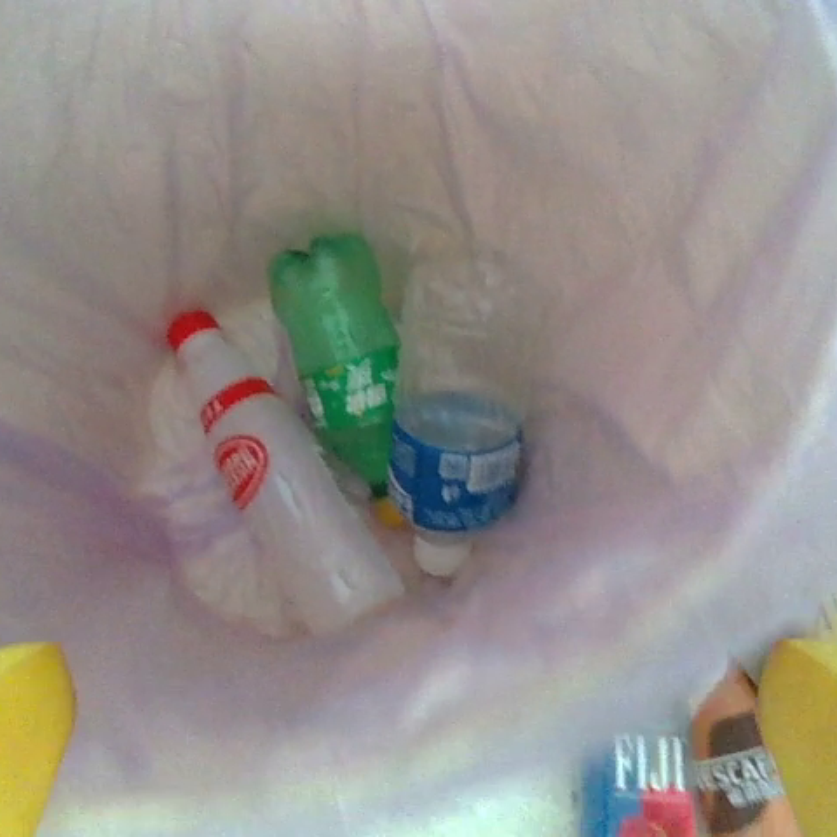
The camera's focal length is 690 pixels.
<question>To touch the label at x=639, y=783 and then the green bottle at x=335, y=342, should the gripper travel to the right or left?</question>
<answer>left</answer>
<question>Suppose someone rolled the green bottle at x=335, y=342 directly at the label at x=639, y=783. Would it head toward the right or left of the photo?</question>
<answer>right</answer>
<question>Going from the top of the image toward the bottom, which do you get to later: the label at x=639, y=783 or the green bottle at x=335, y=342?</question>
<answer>the label</answer>
